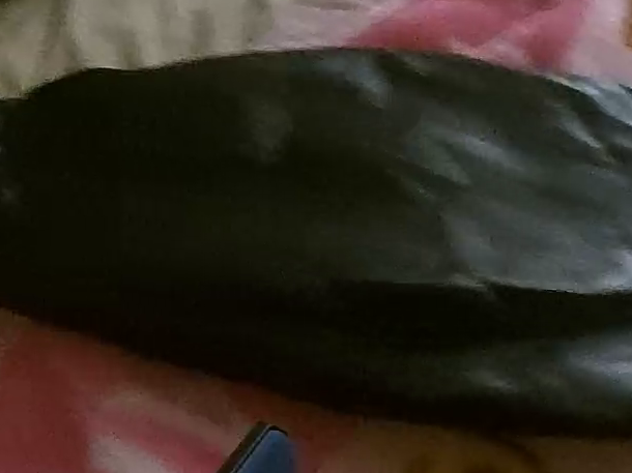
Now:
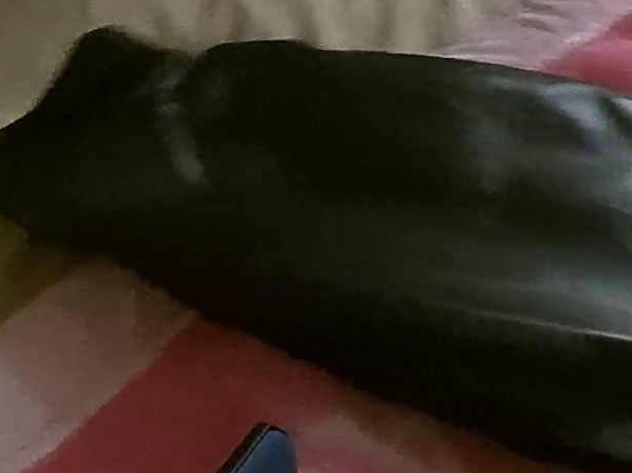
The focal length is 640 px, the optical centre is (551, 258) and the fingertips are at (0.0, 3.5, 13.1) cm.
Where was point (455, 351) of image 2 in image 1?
[229, 314]
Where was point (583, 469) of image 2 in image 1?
[378, 415]
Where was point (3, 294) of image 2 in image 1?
out of view
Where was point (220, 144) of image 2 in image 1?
[37, 172]
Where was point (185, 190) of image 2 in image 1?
[11, 217]
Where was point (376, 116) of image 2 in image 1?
[161, 117]
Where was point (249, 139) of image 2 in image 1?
[59, 163]
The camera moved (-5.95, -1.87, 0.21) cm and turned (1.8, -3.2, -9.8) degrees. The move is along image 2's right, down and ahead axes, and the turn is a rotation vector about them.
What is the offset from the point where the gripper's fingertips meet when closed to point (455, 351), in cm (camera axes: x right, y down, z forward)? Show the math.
Same point in image 1: (229, 314)
Lens distortion: too large to triangulate
Depth: about 16.8 cm
Right of the camera = (x - centre x) * depth / focal length = (455 - 551) * 16.8 / 640 = -2.5 cm
Down from the camera = (y - centre y) * depth / focal length = (351 - 258) * 16.8 / 640 = 2.4 cm
From the fingertips = (right, down, depth) - fingertips = (-2.5, 2.4, 16.8) - (0.0, 3.5, 13.1) = (-2.5, -1.1, 3.7) cm
Is that point where the fingertips would close? no
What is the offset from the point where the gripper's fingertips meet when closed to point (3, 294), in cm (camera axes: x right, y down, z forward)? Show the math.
Same point in image 1: out of view, so can't triangulate
Depth: about 14.4 cm
Right of the camera: about -17.0 cm
Down from the camera: about 1.1 cm
From the fingertips = (right, down, depth) - fingertips = (-17.0, 1.1, 14.4) - (0.0, 3.5, 13.1) = (-17.0, -2.4, 1.3) cm
Is that point where the fingertips would close? no
